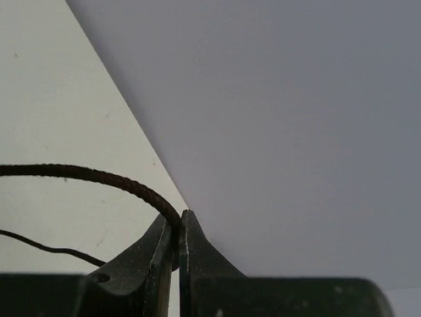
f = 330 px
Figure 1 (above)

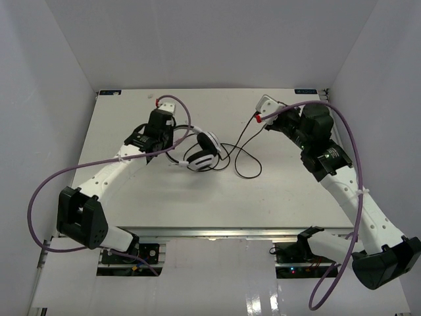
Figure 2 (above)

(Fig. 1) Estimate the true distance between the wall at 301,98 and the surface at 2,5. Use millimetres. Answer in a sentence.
The distance of the wall at 301,98 from the surface at 2,5 is about 498mm.
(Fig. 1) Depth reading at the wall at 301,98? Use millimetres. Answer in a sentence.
The distance between the lens and the wall at 301,98 is 539mm.
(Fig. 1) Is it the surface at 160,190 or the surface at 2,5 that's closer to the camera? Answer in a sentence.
When the surface at 160,190 and the surface at 2,5 are compared by distance to the camera, the closer is the surface at 2,5.
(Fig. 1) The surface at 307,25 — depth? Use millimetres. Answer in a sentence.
The surface at 307,25 sits 495mm from the camera.
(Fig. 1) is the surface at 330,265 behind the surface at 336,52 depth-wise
Yes.
